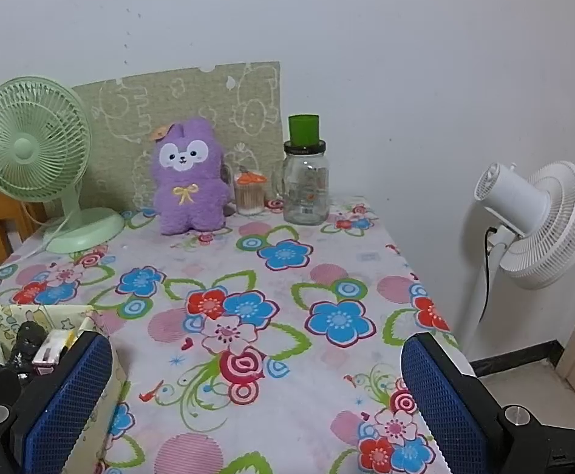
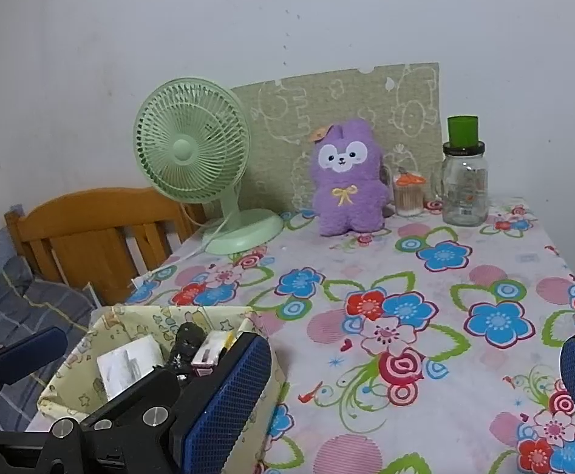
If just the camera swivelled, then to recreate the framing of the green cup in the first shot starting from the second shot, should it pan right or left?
Right.
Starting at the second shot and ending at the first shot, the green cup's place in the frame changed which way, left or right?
Left.
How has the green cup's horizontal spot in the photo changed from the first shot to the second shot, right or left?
Right.
